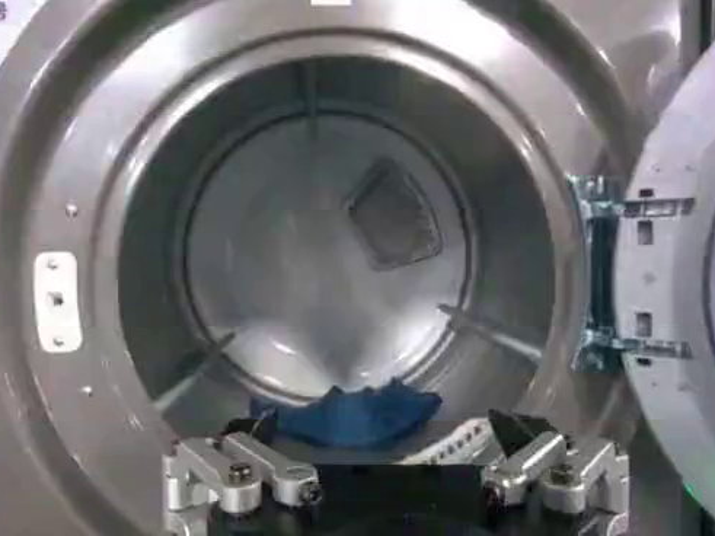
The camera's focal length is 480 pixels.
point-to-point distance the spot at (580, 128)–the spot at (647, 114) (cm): 2.4
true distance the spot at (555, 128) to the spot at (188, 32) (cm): 13.4
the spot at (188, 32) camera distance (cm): 16.8
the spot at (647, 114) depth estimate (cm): 17.1
